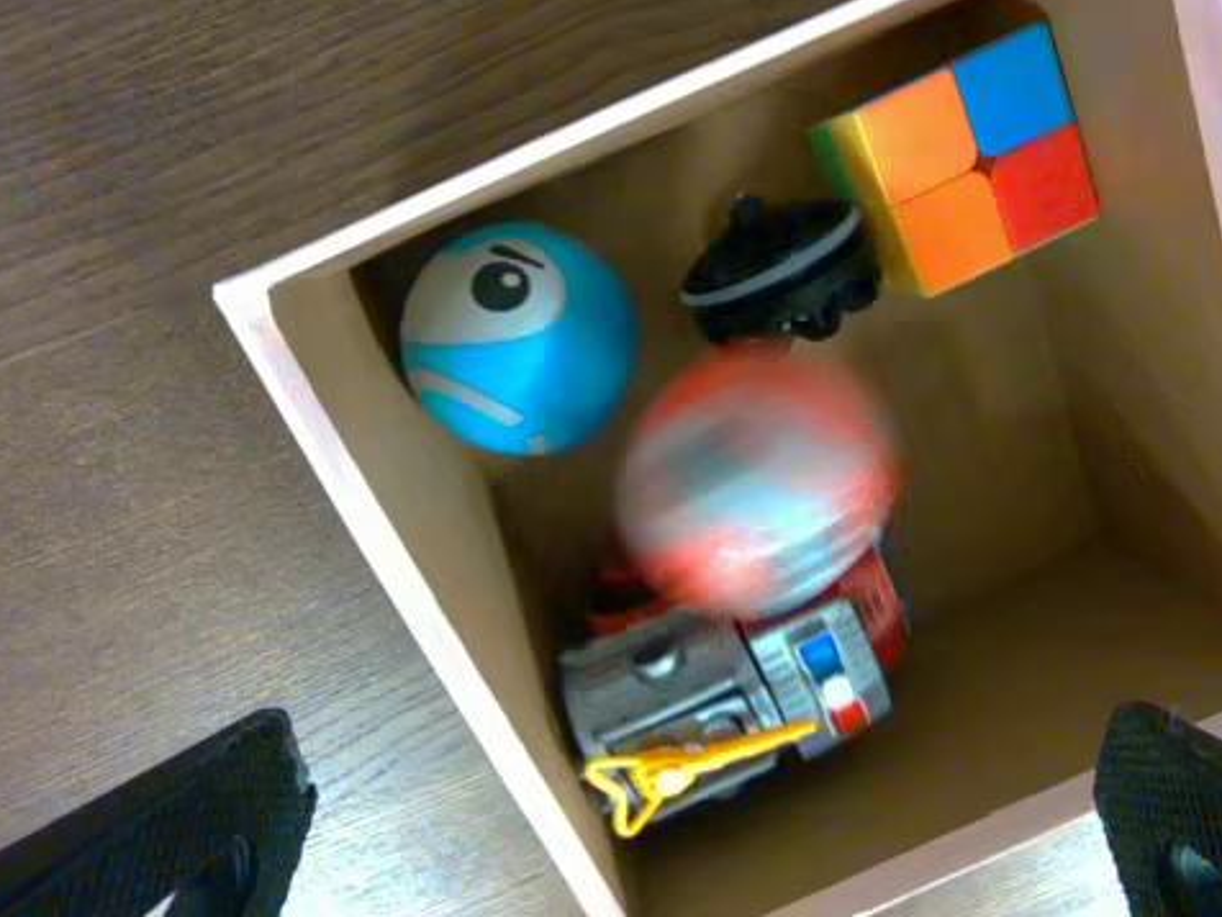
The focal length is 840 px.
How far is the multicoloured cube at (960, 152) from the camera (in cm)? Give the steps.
Physical size ≈ 4.9 cm
Endpoints: (926, 79), (1011, 257)
Size in pixels = √((1011 - 926)² + (257 - 79)²) = 197 px
Distance from the camera = focal length · physical size / size in pixels = 840 · 4.9 / 197 = 20.9 cm
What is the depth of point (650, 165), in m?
0.242
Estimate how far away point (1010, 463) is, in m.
0.281
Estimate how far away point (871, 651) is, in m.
0.224
